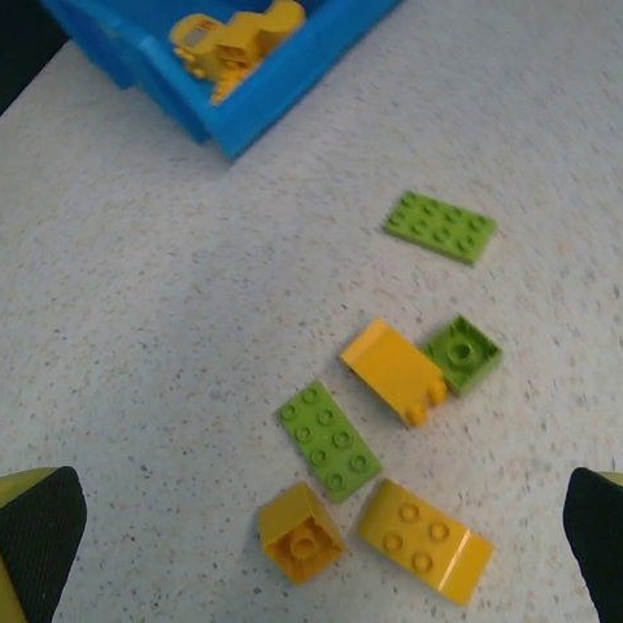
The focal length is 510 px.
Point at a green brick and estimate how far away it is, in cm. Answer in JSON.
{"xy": [335, 451], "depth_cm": 28.0}
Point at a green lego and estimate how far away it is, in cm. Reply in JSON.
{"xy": [456, 232], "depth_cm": 31.6}
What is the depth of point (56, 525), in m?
0.09
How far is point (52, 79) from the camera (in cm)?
54.1
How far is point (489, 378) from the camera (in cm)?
28.2
